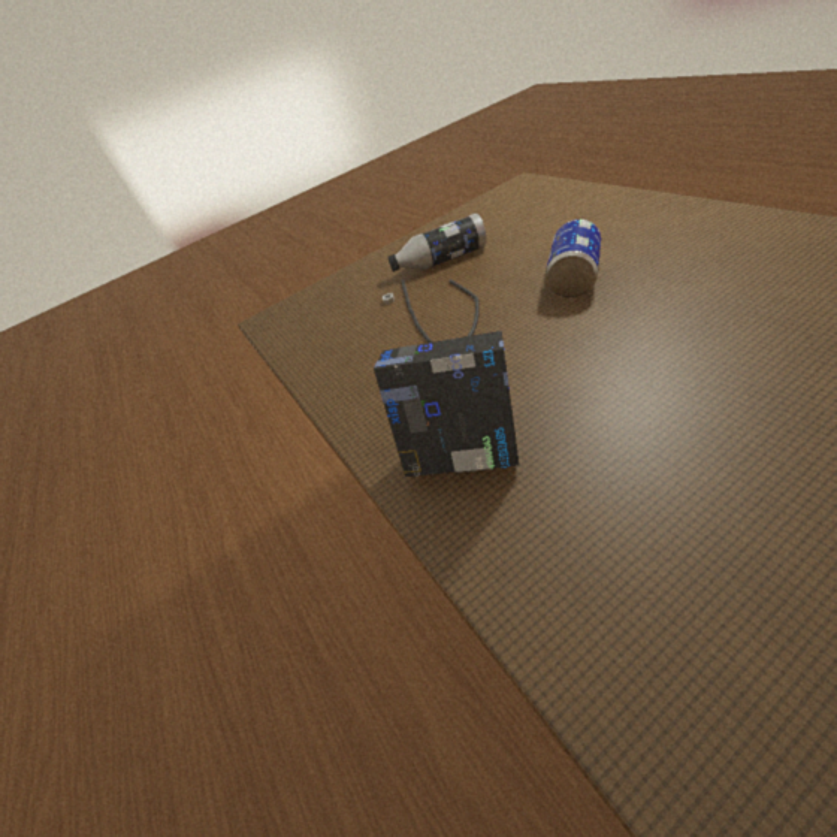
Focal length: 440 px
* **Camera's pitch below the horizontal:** 43°
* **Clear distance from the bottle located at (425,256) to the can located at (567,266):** 14.8 centimeters
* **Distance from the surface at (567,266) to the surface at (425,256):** 28.3 centimeters
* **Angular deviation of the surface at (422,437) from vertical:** 15°
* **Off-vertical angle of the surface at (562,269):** 0°
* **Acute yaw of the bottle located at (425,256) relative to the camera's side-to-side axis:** 17°
